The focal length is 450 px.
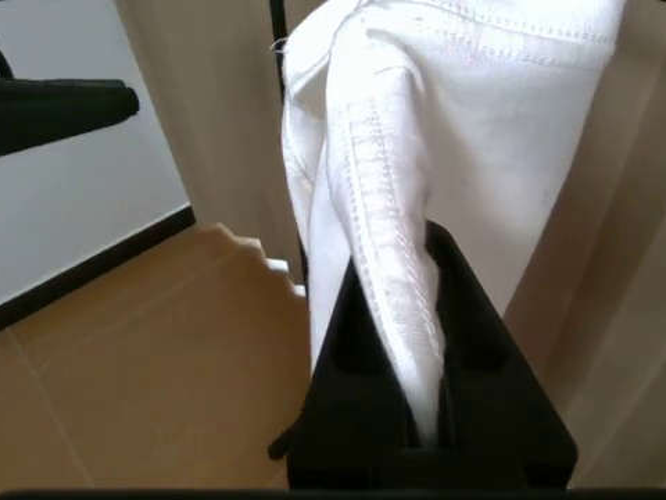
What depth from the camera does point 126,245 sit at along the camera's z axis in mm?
1847

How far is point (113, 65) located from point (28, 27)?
23.8 cm

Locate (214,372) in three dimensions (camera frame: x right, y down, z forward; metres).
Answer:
(-0.376, 0.396, 1.462)

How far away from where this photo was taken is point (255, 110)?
114.8 centimetres

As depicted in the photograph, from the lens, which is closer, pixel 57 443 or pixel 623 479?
pixel 623 479

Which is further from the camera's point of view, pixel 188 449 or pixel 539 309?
pixel 188 449

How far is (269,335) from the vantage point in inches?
61.56

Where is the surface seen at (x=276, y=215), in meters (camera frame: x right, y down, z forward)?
(-0.175, -0.108, 1.455)

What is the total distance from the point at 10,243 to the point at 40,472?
74.8cm

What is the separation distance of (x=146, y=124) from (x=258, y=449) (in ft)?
3.932

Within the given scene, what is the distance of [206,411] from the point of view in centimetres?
136.3

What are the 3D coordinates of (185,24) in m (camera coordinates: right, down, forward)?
(-0.375, -0.578, 1.166)

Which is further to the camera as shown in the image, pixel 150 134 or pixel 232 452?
pixel 150 134

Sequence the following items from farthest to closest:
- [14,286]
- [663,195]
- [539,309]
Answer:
[14,286] > [539,309] > [663,195]

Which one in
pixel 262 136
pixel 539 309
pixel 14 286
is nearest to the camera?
pixel 539 309

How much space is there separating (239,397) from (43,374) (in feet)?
2.142

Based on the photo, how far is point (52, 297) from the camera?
5.639ft

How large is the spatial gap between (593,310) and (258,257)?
4.546ft

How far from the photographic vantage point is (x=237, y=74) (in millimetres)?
1109

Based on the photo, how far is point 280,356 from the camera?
149.5 cm

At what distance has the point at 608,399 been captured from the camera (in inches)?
29.84

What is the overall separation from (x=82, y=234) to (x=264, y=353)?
826mm

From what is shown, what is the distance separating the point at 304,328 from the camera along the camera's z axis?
1567mm
